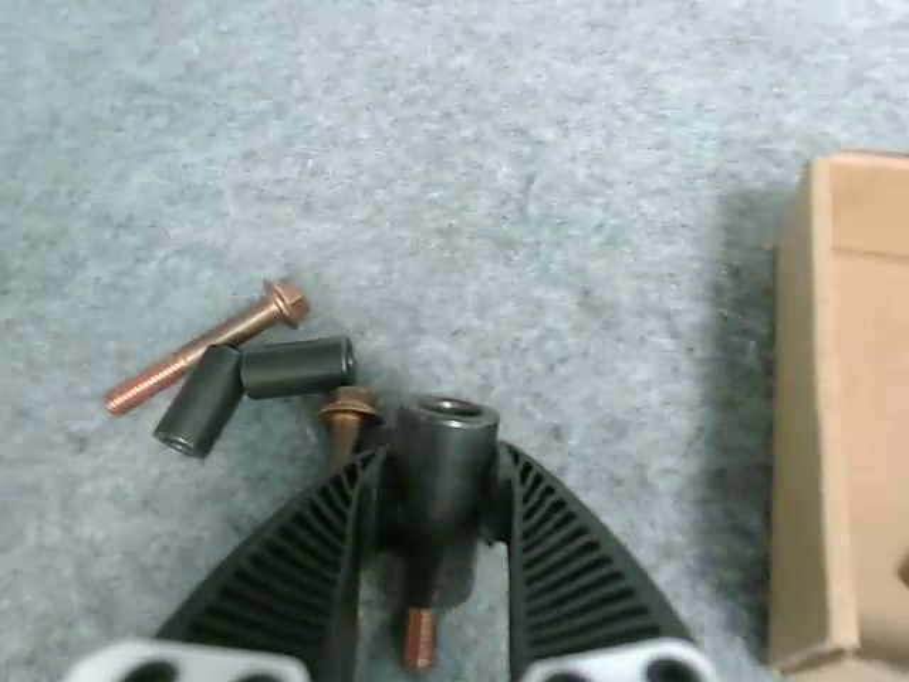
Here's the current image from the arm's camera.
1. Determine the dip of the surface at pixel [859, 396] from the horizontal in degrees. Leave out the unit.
1
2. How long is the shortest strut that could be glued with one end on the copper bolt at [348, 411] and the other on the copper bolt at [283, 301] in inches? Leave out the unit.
1.3
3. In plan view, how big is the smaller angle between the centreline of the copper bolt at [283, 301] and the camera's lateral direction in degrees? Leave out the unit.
40
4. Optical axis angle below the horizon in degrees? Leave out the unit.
55
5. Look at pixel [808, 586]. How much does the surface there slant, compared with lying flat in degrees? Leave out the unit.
88
